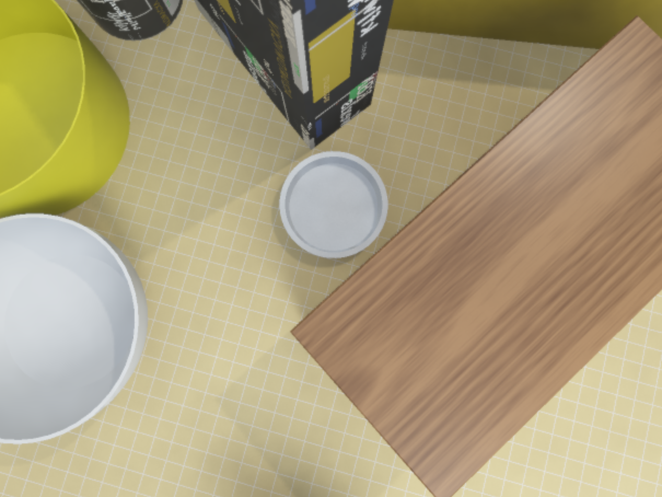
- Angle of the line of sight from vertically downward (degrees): 5
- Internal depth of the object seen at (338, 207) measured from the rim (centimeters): 1.0
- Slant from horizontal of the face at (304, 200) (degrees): 0
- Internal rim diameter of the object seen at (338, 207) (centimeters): 6.2
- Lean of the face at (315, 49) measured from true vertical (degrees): 0
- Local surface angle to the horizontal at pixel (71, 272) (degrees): 0
